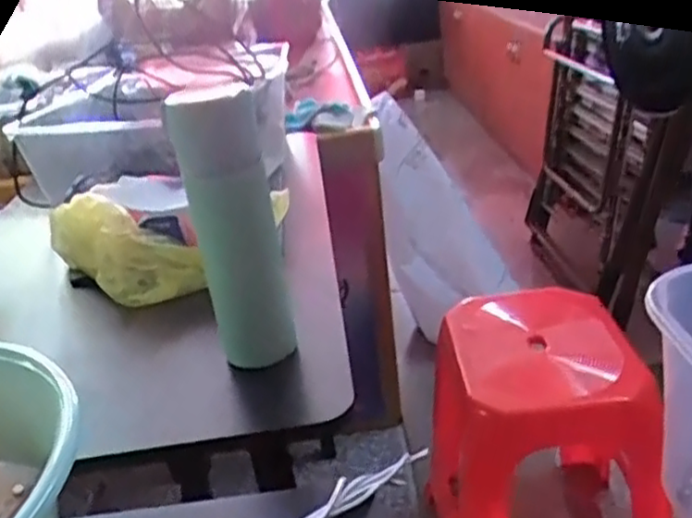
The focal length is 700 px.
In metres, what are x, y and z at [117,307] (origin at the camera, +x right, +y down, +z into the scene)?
(-0.256, 0.055, 0.783)

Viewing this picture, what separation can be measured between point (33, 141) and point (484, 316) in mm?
774

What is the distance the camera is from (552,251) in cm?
242.2

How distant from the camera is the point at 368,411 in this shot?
173.3 centimetres

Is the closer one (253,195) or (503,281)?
(253,195)

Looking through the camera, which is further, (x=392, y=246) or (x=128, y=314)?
(x=392, y=246)

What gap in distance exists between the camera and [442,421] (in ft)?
4.28

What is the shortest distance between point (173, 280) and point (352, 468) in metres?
0.99

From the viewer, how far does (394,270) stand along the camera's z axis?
6.659ft

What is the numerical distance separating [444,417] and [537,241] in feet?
4.18

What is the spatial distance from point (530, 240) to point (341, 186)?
123.1 cm

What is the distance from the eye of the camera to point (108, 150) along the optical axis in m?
0.91

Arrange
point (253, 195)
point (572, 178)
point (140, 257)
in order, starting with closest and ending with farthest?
point (253, 195), point (140, 257), point (572, 178)

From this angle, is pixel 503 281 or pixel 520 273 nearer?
pixel 503 281

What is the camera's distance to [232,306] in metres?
0.60

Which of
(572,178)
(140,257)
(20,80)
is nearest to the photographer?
(140,257)

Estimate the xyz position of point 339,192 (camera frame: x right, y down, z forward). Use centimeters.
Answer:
(-1.2, -13.5, 142.3)

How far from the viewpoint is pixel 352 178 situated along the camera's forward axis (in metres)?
1.40

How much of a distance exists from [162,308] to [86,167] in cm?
28.6

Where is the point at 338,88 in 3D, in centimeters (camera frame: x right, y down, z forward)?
(-2.7, -59.1, 241.1)

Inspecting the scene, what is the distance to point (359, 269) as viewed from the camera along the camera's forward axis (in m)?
1.56

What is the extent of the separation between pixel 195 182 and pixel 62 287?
36.0 centimetres

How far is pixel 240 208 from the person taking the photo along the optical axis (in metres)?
0.57
